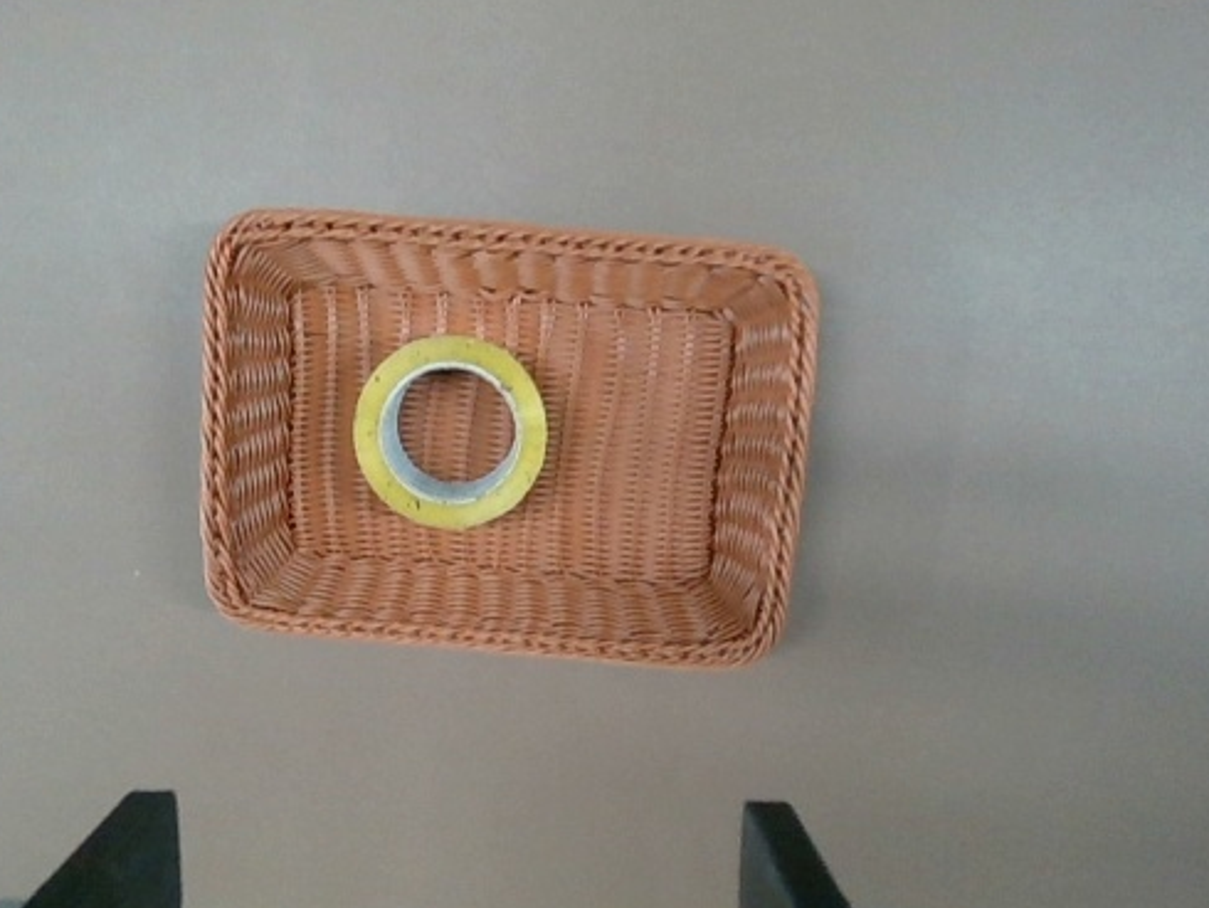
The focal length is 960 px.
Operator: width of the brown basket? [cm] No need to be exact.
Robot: approximately 24 cm
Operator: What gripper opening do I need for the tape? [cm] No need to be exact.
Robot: approximately 11 cm
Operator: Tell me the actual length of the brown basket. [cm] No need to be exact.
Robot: approximately 34 cm
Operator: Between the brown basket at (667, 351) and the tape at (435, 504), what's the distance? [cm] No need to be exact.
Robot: approximately 17 cm
